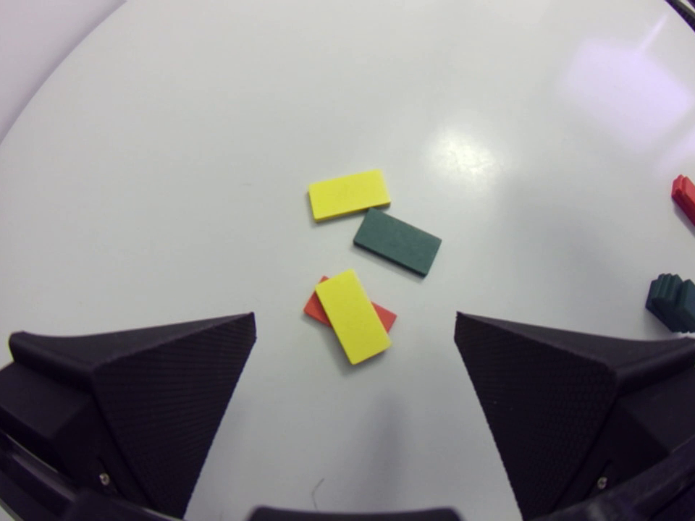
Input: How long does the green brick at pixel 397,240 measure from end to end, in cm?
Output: 4.2 centimetres or so.
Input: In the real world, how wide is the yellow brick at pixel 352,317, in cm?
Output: Roughly 2.1 centimetres.
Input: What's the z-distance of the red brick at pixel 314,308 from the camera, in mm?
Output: Depth: 159 millimetres.
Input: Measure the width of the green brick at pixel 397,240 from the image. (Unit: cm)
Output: Something like 2.2 centimetres.
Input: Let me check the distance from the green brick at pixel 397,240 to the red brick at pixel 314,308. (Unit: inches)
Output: About 2.1 inches apart.
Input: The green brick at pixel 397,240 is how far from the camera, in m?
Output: I'd say 0.168 metres.
